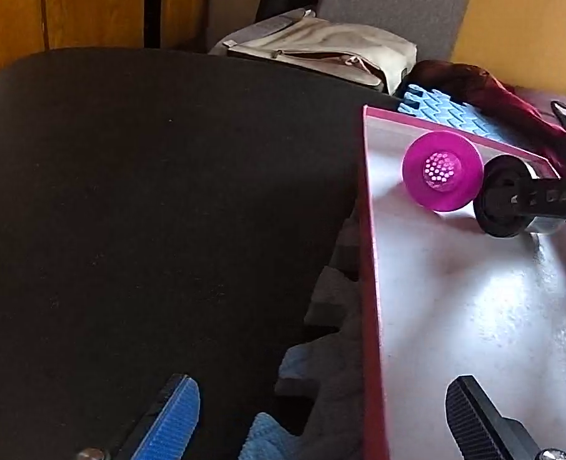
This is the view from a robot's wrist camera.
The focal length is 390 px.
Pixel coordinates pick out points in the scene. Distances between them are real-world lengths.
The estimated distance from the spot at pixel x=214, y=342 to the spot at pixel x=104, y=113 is 30.9 cm.
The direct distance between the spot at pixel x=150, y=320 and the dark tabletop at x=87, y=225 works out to 9.7 cm.
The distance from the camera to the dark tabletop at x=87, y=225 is 24.0 cm.
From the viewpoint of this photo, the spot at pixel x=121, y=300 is 19.7 cm away.
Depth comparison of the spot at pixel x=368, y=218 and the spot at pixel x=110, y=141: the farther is the spot at pixel x=110, y=141.
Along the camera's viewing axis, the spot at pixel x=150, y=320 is 18.9 cm out.
